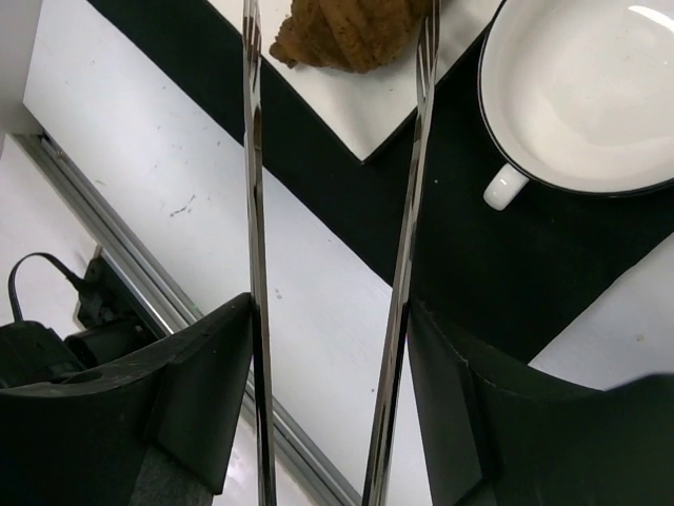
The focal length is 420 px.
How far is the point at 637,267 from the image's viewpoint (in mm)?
217

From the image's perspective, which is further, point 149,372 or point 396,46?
point 396,46

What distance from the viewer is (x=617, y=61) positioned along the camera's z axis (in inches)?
7.55

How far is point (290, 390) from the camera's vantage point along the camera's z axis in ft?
1.177

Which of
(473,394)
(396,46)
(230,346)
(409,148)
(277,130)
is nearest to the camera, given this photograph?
(473,394)

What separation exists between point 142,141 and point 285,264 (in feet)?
0.622

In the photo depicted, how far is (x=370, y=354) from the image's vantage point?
0.311m

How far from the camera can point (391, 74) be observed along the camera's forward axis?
0.792 ft

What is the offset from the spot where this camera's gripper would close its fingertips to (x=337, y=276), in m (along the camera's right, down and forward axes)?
(-0.001, 0.001, 0.161)

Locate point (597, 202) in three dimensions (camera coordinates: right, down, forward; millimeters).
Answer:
(128, -24, 209)

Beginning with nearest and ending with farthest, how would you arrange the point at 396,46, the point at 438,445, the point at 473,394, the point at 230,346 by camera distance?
the point at 473,394 < the point at 438,445 < the point at 230,346 < the point at 396,46

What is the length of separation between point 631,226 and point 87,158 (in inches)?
18.93

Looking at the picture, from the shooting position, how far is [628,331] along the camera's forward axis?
22.6 cm

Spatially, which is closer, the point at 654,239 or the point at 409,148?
the point at 654,239

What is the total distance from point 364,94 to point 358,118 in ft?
0.048

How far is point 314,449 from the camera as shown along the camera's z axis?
14.14 inches

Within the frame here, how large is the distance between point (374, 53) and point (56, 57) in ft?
1.275

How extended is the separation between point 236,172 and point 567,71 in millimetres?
242

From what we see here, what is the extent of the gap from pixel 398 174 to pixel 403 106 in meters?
0.041

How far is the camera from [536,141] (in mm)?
206

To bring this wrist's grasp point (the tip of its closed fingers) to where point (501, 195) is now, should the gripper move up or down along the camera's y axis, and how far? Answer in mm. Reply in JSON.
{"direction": "up", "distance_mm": 45}

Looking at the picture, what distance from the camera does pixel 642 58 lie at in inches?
7.31

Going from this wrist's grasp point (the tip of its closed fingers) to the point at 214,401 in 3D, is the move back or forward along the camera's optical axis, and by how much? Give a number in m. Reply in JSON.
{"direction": "back", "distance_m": 0.046}

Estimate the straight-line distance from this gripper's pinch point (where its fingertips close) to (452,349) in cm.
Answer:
6.5

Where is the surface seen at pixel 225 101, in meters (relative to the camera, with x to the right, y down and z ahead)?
(-0.092, -0.113, 0.314)

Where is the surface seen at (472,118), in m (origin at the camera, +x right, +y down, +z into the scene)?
(0.071, -0.074, 0.232)

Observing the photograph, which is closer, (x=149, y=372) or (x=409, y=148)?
(x=149, y=372)
